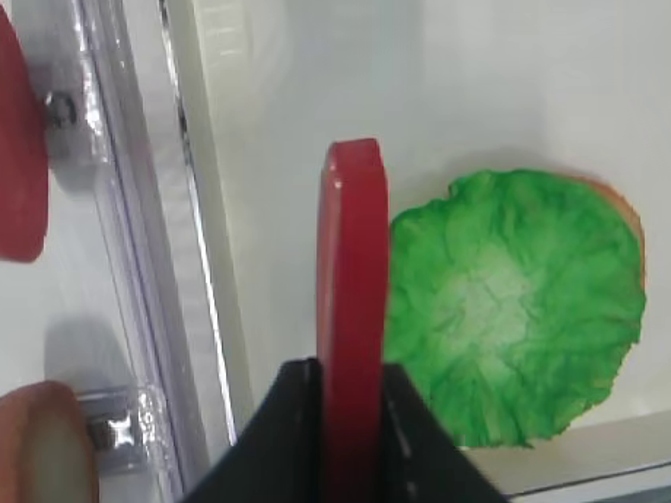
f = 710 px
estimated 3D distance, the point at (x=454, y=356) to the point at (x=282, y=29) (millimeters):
141
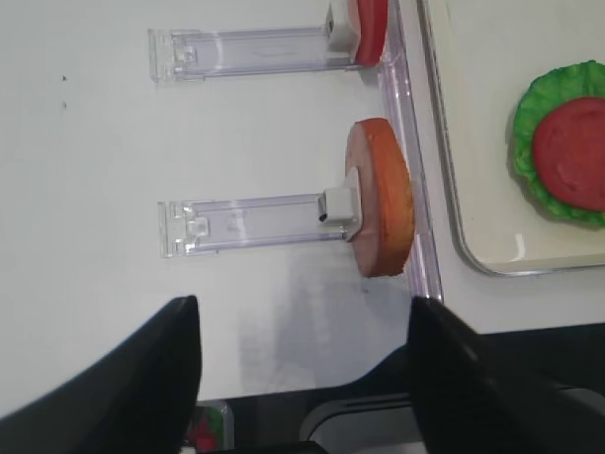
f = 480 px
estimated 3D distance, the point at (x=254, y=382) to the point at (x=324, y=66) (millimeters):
228
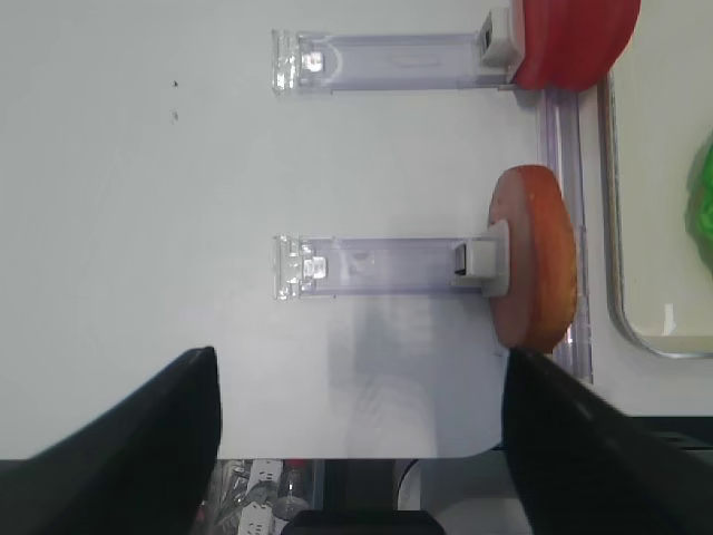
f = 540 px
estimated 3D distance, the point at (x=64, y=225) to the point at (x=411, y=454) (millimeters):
251
